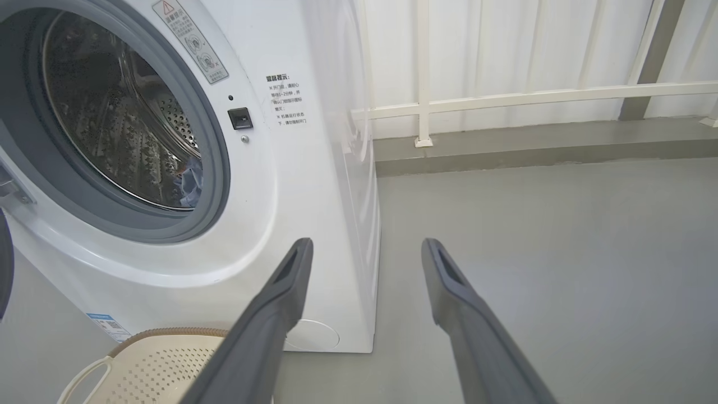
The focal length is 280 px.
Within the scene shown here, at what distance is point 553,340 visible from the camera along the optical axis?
0.468m

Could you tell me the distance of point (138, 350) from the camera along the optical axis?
17.72 inches

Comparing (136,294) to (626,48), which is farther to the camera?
(626,48)

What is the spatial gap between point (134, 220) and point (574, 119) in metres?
1.406

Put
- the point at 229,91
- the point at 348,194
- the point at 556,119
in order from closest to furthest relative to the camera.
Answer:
1. the point at 229,91
2. the point at 348,194
3. the point at 556,119

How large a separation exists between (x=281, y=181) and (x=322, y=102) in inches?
3.80

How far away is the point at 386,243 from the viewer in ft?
2.438

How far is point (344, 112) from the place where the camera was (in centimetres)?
34.0

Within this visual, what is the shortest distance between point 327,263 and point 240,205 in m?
0.133

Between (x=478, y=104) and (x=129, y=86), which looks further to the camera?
(x=478, y=104)

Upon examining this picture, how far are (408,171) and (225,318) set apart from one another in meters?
0.752

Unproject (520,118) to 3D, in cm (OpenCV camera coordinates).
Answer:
(64.4, -32.6, 107.8)

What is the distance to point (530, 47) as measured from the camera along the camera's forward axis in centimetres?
89.0

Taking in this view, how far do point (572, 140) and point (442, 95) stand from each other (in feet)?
1.606

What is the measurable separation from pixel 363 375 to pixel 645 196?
911 millimetres

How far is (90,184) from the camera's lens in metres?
0.408

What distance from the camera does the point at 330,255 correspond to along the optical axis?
13.94 inches

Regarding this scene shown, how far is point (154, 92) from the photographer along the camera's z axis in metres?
0.580

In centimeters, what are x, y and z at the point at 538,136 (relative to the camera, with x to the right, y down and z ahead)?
(68.1, -24.0, 102.4)

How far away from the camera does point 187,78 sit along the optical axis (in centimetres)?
26.6

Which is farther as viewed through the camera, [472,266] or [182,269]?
[472,266]

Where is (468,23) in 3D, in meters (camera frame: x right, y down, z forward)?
(0.352, -0.566, 0.865)

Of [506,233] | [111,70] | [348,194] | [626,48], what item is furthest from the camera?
[626,48]
